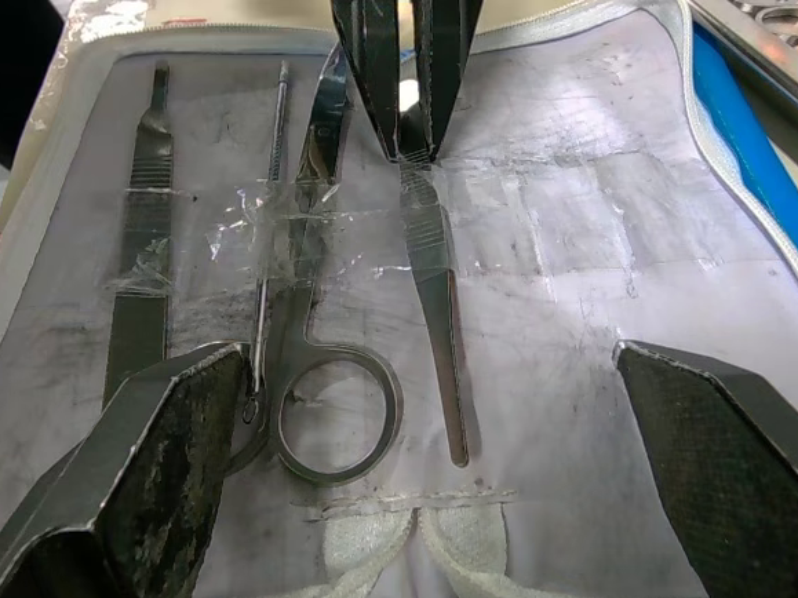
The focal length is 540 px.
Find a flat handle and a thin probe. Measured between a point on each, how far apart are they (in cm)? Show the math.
Flat handle: at (144, 205), depth ≈ 12.8 cm
Thin probe: at (265, 276), depth ≈ 12.0 cm
Difference in the image plane ≈ 3.5 cm
Depth difference = 12.8 − 12.0 = 0.8 cm
Straight-line distance = √(difference in the image plane² + depth difference²) = √(3.5² + 0.8²) = 3.6 cm
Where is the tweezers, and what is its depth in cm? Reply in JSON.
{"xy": [429, 276], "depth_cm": 11.7}
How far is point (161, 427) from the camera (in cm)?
6.6
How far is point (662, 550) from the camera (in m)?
0.09
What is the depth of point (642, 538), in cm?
8.9
